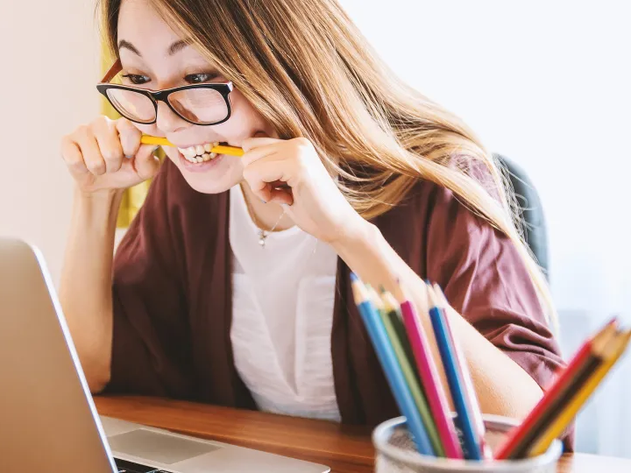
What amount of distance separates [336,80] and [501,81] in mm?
917

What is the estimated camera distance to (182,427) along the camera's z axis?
2.76 feet

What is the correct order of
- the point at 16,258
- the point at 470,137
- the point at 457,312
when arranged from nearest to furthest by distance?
1. the point at 16,258
2. the point at 457,312
3. the point at 470,137

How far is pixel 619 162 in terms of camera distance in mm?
1609

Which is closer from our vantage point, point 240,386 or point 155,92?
point 155,92

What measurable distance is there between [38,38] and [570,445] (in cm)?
225

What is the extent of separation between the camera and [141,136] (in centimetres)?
108

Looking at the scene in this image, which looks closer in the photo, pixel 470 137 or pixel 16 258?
pixel 16 258

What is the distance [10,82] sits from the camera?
2.45 m

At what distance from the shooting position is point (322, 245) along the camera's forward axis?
1.11m

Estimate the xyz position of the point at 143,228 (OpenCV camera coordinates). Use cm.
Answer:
(-31, -1, 127)

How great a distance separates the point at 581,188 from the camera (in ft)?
5.45

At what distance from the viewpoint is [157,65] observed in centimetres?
92

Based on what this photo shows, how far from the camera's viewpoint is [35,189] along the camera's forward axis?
250 centimetres

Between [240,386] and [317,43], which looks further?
[240,386]

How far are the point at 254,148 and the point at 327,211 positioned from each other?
0.43 feet

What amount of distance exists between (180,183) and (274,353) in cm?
36

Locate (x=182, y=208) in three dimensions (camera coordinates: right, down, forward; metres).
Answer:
(-0.23, -0.05, 1.24)

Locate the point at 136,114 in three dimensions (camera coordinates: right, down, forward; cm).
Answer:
(-27, -18, 108)

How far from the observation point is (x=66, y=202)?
249 centimetres

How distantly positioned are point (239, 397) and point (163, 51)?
0.58m

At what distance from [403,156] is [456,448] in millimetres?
657

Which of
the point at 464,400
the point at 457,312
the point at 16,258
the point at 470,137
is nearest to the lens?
the point at 464,400
